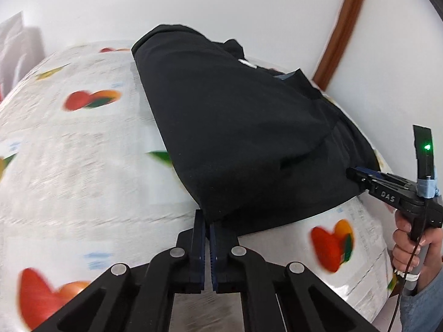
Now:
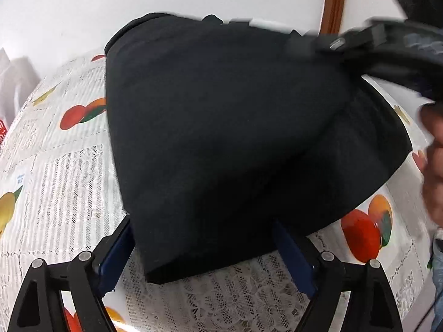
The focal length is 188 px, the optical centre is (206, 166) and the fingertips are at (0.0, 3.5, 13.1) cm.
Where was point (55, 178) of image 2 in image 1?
[53, 154]
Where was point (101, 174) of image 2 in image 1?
[104, 159]
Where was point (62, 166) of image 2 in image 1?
[62, 144]
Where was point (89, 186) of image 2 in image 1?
[90, 167]
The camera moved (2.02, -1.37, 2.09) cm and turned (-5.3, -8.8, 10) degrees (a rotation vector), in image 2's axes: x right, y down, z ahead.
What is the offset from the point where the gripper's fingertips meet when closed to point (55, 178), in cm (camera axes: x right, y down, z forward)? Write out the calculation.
In image 1: (53, 154)
Lens distortion: too large to triangulate
Estimated depth ≈ 14.1 cm
Right of the camera ≈ -15.0 cm
Down from the camera ≈ 1.2 cm
Offset = (right, down, depth) - fingertips = (-15.0, 1.2, 14.1) - (0.0, 3.5, 13.1) = (-15.0, -2.3, 1.0) cm
Between the fingers? no
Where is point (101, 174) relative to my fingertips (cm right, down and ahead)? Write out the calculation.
In image 1: (104, 159)
Lens distortion: noticeable, but triangulation still works here
Without the rotation = (104, 159) rotated by (5.3, 8.8, -10) degrees = (137, 157)
Parallax in x = 137 - 101 = 36 px
Pixels from centre = 137 - 206 = -69 px
Depth = (focal length * move right - pixels from centre * move ahead) / parallax = (188 * 2.02 - (-69) * 2.09) / 36 = (379.76 - (-144.21)) / 36 = 523.97 / 36 = 14.6 cm
Right of the camera ≈ -9.2 cm
Down from the camera ≈ 0.7 cm
Offset = (right, down, depth) - fingertips = (-9.2, 0.7, 14.6) - (0.0, 3.5, 13.1) = (-9.2, -2.8, 1.5) cm
Between the fingers? no
